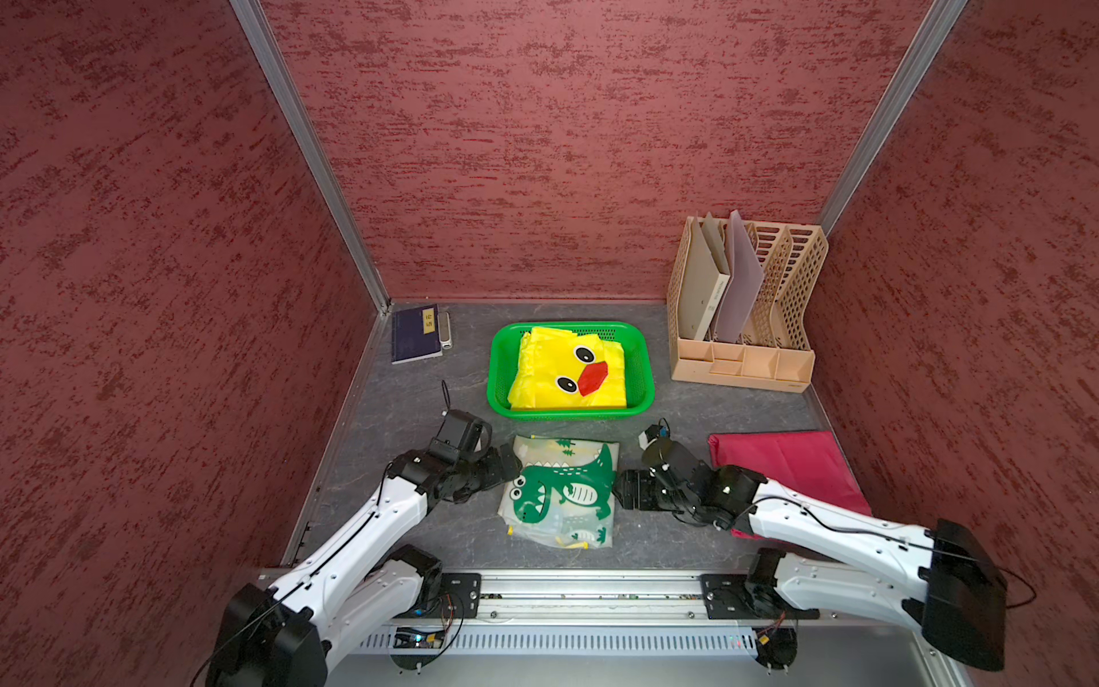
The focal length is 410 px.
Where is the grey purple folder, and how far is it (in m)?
(746, 276), 0.952 m
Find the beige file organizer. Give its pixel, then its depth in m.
(740, 300), 1.020 m
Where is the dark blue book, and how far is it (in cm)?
(415, 333), 114.3 cm
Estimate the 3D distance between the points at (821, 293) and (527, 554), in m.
0.950
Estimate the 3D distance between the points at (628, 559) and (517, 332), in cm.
56.3
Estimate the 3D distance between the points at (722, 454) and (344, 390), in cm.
94.0
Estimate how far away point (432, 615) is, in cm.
72.8
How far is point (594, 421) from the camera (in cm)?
98.3
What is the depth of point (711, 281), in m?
0.886
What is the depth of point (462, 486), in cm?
68.1
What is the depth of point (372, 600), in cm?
54.7
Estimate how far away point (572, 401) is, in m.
0.980
